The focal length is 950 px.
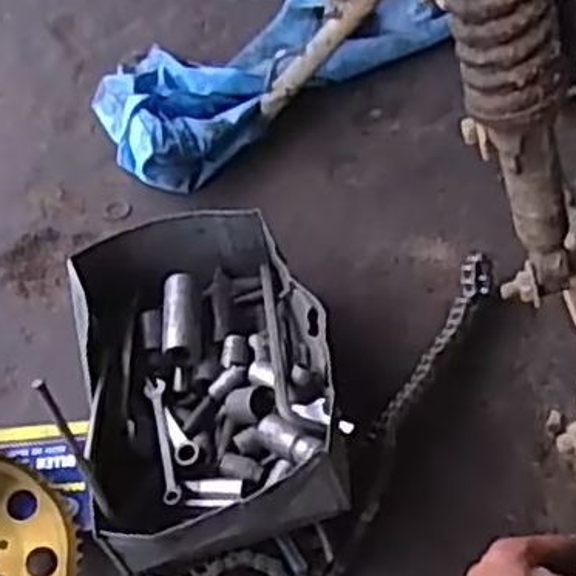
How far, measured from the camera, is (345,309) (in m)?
0.987

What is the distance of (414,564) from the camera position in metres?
0.789

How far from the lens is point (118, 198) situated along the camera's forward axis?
42.71 inches

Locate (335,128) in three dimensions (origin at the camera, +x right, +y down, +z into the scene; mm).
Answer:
(54, -183, 1160)

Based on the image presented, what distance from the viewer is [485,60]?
49.9cm

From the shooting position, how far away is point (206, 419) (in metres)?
0.863

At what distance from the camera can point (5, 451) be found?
0.831 metres

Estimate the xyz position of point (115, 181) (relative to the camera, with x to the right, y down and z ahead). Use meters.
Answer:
(-0.199, -0.119, 1.100)

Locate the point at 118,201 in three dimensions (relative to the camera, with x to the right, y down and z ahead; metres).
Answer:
(-0.193, -0.095, 1.082)

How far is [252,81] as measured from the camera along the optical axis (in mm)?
1138

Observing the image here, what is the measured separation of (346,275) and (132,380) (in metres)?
0.264

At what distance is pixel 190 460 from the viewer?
820mm

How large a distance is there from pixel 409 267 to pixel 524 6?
0.554 meters

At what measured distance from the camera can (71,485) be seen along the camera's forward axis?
80.9 centimetres
